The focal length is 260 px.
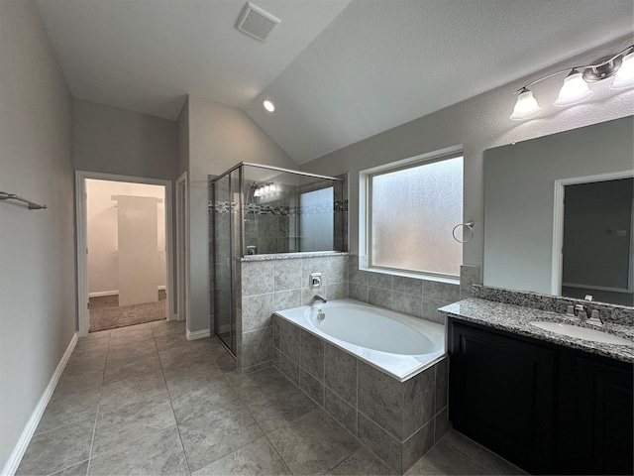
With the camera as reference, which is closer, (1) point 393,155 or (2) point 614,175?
(2) point 614,175

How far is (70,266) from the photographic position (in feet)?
9.59

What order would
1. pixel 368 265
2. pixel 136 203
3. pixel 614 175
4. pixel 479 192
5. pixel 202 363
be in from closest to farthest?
pixel 614 175 < pixel 479 192 < pixel 202 363 < pixel 368 265 < pixel 136 203

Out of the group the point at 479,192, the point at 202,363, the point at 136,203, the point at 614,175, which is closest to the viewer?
the point at 614,175

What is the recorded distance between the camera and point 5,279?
135 cm

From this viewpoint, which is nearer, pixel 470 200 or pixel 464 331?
pixel 464 331

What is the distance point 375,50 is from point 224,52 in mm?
1342

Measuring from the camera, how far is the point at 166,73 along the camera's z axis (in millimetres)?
2635

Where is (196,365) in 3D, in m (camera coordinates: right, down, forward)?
(-1.16, 1.23, 2.49)

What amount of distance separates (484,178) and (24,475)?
129 inches

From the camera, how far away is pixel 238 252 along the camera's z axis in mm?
2600

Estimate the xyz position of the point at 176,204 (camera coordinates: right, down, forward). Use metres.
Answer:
(-1.96, -0.46, 3.62)

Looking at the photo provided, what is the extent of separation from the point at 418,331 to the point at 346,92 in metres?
2.22

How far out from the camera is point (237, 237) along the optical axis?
2.67 metres

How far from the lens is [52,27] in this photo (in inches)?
81.2

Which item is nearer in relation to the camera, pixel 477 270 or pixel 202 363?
pixel 477 270

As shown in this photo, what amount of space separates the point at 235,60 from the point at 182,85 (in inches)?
31.6

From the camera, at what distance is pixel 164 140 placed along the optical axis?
11.9ft

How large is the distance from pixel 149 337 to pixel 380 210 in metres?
3.14

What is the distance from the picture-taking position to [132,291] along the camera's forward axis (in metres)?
4.48

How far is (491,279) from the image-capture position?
1895mm

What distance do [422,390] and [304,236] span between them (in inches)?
79.2

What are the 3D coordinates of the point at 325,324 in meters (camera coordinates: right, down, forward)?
(0.08, 0.86, 2.58)
